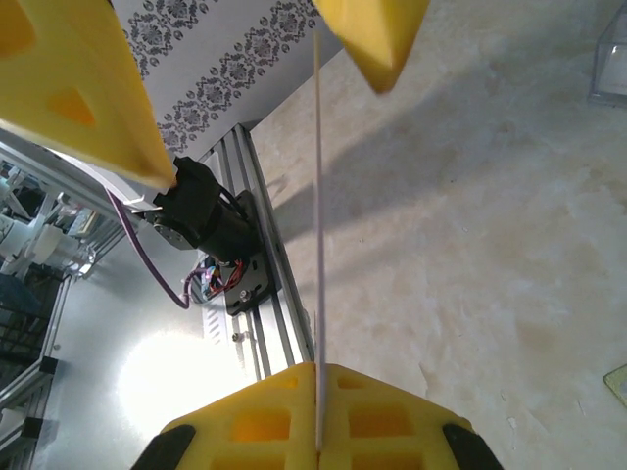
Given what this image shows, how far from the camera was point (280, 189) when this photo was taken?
538mm

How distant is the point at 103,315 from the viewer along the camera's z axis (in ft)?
2.256

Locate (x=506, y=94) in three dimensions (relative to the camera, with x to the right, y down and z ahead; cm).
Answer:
(19.1, -14.3, 37.8)

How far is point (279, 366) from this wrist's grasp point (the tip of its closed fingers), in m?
0.308

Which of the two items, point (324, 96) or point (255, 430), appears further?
point (324, 96)

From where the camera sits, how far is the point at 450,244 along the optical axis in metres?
0.336

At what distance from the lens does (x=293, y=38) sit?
663 mm

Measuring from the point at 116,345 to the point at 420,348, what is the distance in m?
0.507

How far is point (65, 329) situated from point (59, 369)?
102mm

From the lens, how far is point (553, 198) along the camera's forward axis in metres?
0.300

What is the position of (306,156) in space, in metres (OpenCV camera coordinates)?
(-0.011, -0.116, 0.540)

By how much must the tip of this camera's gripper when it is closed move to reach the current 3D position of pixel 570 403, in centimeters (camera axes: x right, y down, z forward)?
(15.6, 6.5, 13.8)

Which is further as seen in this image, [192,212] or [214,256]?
[214,256]

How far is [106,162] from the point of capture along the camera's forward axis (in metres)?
0.060

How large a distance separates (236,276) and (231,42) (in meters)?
0.412

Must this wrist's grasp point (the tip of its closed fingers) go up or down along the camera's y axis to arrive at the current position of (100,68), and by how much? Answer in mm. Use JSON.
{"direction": "up", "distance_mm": 63}

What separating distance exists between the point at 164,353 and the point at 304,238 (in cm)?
25.2

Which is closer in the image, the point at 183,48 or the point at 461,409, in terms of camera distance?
the point at 461,409

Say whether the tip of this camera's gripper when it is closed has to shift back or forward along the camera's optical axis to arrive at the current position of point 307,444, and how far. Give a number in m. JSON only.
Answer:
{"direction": "back", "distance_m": 0.034}

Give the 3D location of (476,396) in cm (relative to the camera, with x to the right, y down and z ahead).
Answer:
(11.3, 10.9, 26.5)

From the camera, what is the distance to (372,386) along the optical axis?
7.9 cm

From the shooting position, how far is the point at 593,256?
263 mm

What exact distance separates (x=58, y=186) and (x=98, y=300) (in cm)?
22.2

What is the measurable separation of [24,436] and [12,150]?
0.456 m

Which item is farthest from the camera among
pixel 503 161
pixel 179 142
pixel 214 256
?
pixel 179 142

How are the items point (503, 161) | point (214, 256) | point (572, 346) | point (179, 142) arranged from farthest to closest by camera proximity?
point (179, 142)
point (214, 256)
point (503, 161)
point (572, 346)

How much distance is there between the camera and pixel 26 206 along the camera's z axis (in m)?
3.258
